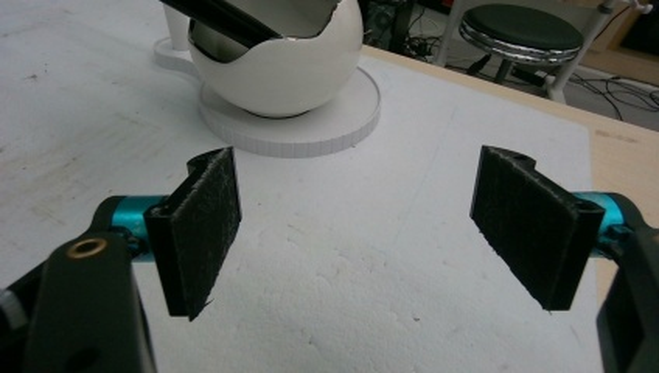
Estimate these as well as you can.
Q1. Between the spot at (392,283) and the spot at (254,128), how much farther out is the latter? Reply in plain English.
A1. By about 0.073 m.

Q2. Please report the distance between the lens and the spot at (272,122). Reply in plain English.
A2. It's roughly 0.276 m from the lens.

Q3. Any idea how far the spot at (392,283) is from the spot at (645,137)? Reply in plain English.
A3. Around 0.354 m, point to point.

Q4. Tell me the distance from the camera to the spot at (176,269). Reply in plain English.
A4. Around 0.073 m.

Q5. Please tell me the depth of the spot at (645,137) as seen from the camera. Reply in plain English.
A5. That's 0.354 m.

